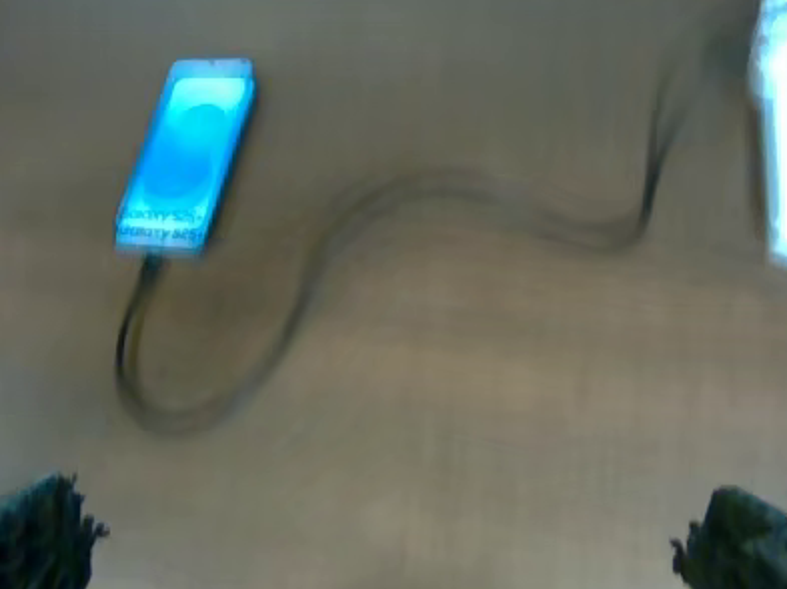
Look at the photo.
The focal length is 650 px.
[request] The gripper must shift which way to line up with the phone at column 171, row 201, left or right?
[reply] Confirmed: left.
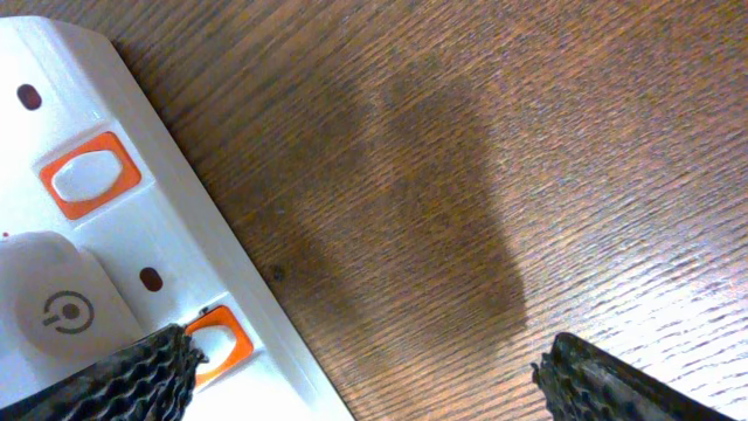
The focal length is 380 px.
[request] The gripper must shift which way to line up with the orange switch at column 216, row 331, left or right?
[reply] Confirmed: left.
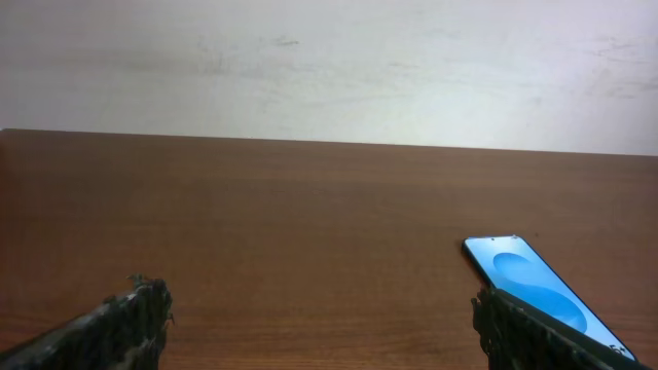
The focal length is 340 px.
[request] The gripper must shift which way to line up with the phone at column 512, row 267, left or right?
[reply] Confirmed: right.
